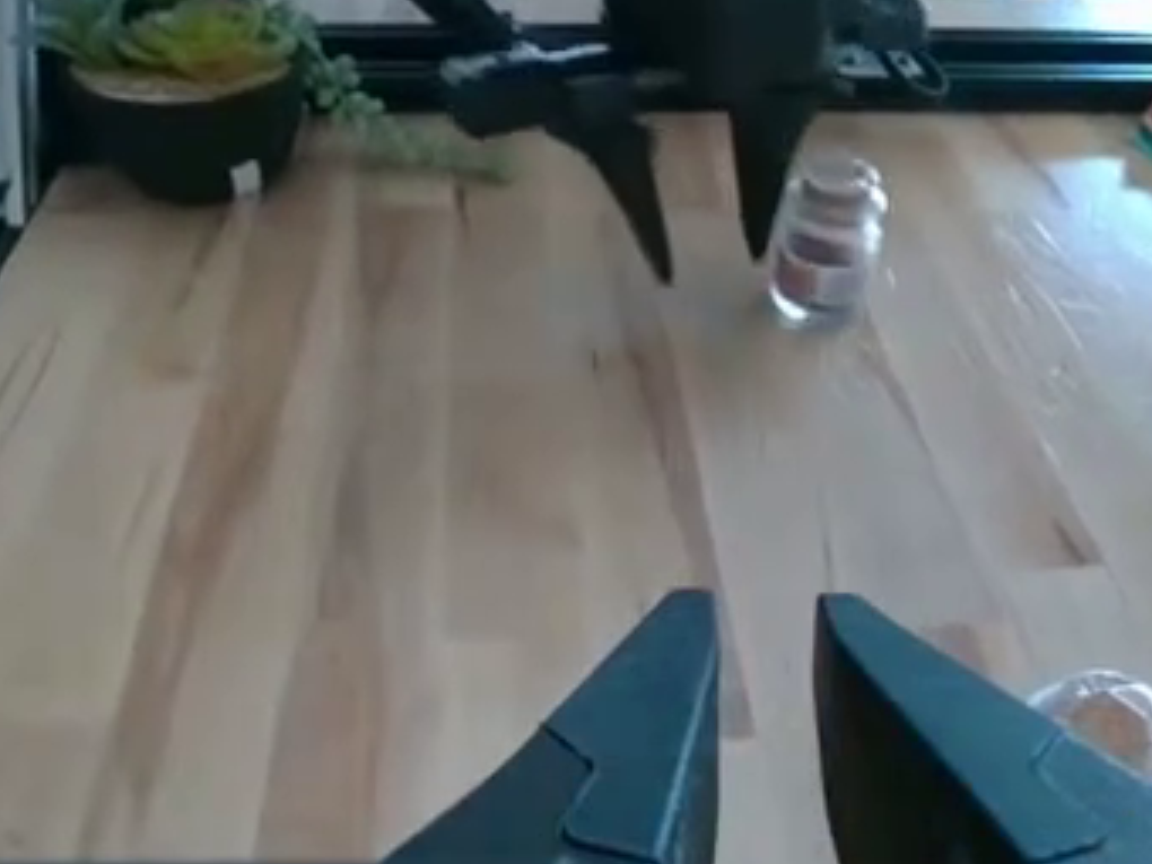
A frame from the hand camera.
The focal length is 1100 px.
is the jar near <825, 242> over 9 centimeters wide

No

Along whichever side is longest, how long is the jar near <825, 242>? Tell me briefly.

Maybe 6.9 centimeters.

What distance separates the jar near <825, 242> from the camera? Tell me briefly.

About 43.9 centimeters.

